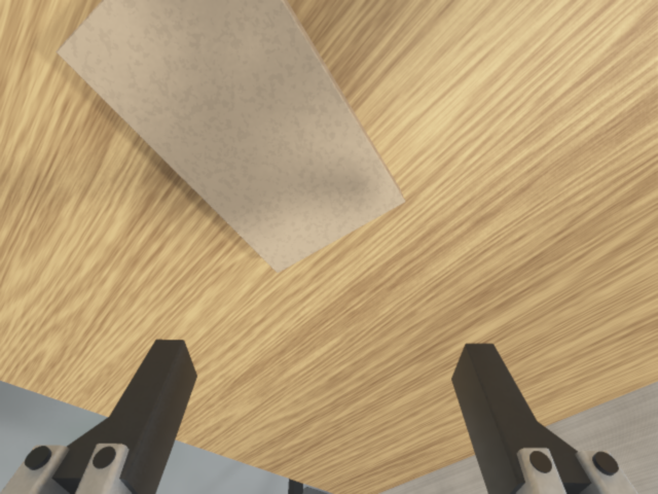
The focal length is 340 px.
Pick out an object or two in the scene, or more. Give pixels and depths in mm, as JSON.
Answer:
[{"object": "box", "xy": [239, 116], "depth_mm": 203}]

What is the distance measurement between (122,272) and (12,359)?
204 mm

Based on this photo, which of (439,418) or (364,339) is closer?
(364,339)

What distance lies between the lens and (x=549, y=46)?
0.21 m

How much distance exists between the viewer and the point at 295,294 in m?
0.32

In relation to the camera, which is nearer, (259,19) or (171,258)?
(259,19)

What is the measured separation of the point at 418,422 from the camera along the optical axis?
46.7 centimetres

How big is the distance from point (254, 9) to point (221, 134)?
0.226 feet

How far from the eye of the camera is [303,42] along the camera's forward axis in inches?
7.16

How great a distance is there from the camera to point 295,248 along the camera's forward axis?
0.857ft

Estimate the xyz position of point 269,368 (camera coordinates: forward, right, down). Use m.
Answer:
(0.390, -0.068, 0.140)

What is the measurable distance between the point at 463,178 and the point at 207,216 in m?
0.20

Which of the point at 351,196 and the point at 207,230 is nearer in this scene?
the point at 351,196

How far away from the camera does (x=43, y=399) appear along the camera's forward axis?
185.5 centimetres

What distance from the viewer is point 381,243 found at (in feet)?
0.95

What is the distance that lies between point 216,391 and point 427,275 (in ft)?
0.96

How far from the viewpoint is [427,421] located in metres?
0.47

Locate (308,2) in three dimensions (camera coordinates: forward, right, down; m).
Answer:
(0.191, -0.011, -0.137)
